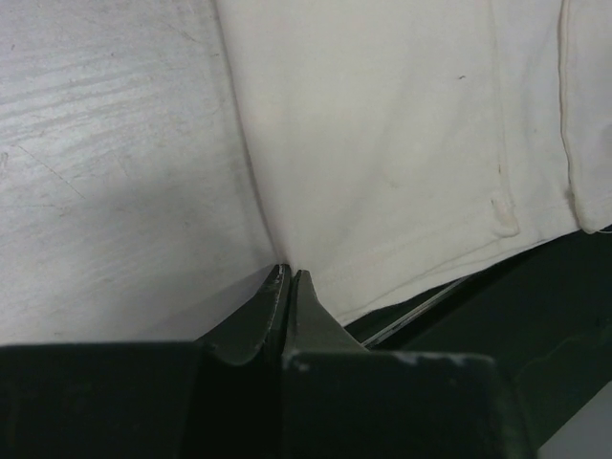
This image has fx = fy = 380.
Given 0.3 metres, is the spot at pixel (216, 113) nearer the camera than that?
yes
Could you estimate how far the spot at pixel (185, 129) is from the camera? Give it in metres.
around 0.128 metres
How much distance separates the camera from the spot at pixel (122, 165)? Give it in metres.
around 0.121 metres
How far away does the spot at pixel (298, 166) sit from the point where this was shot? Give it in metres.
around 0.145 metres
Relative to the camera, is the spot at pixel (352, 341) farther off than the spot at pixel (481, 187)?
no
